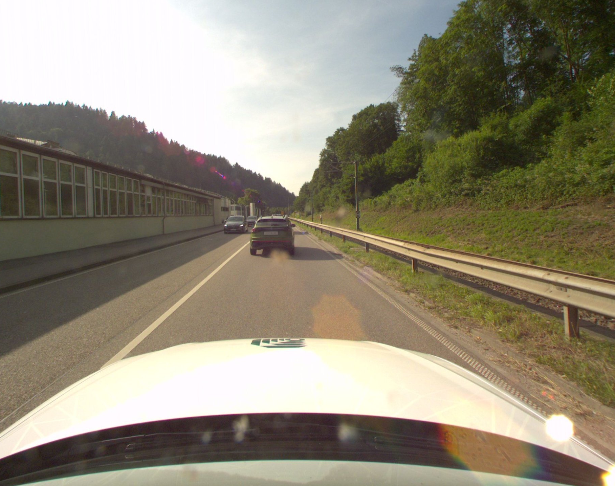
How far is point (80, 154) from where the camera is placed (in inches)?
564

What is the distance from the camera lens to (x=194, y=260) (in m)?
11.1

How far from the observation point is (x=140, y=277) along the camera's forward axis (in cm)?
812

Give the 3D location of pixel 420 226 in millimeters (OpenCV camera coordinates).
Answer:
(8929, -1422, 27548)

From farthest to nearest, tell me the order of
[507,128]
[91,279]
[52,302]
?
[507,128] → [91,279] → [52,302]

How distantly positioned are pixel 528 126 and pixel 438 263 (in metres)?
32.7

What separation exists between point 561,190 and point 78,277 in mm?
21548

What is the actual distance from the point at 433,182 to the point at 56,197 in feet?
91.0

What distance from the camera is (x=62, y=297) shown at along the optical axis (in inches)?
237

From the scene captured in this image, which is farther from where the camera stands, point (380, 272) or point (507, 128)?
point (507, 128)

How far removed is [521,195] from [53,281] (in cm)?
2328

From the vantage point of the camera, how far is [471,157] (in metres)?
26.0

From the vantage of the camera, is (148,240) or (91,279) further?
(148,240)

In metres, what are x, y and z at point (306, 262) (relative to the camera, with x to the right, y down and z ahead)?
(-0.08, 0.60, 10.81)

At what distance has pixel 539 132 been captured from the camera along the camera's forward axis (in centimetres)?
3127

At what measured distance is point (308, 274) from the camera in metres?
8.60

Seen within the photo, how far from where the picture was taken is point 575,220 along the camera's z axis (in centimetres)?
1494

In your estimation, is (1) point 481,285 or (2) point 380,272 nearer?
(1) point 481,285

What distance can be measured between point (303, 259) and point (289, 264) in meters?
1.37

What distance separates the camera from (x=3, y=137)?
948 cm

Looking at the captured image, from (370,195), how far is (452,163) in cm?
3152

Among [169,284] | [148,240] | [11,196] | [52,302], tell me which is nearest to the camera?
[52,302]

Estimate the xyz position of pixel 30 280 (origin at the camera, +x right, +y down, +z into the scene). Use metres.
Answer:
(-6.40, 0.86, 7.05)
